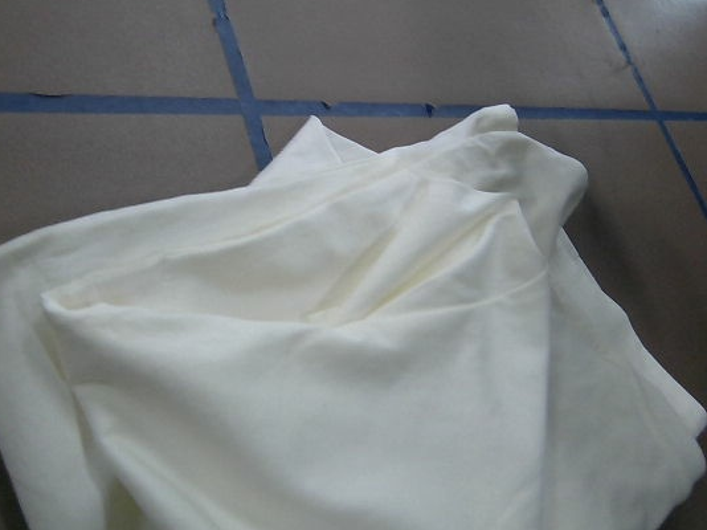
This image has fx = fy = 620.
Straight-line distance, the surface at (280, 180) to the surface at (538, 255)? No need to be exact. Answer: 15 centimeters.
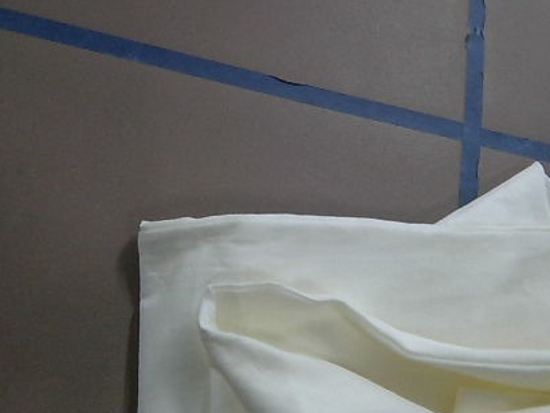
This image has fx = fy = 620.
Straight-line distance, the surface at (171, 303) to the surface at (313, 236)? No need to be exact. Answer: 6 centimeters.
